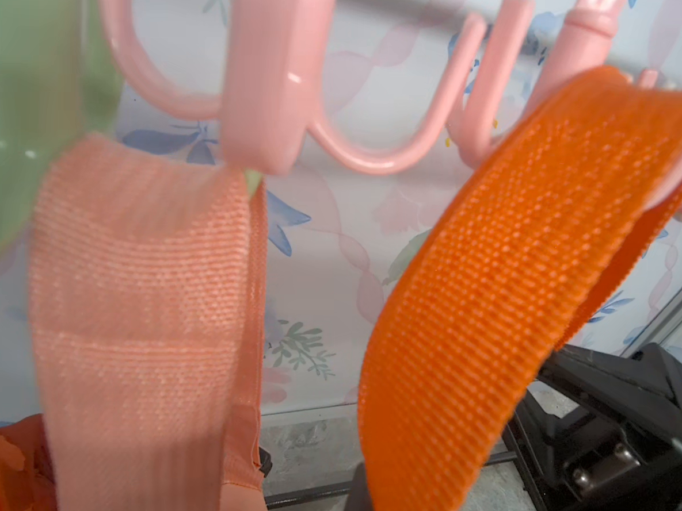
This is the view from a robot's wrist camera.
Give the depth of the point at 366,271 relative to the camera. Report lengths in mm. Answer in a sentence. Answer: It's 448 millimetres away.
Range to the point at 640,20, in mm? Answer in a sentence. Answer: The depth is 338 millimetres.
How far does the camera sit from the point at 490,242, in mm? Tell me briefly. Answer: Maybe 62 millimetres.
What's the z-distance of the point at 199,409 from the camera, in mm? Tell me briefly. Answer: Estimated at 87 millimetres.
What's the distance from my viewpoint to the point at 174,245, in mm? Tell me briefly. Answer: 75 millimetres from the camera.
